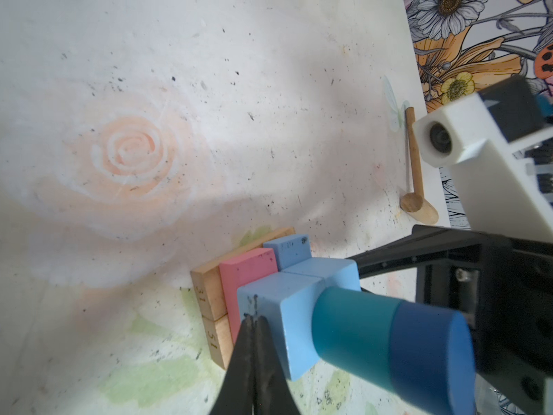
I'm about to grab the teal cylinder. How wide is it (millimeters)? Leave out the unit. 29
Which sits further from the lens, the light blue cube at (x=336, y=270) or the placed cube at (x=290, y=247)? placed cube
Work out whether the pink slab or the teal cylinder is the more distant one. pink slab
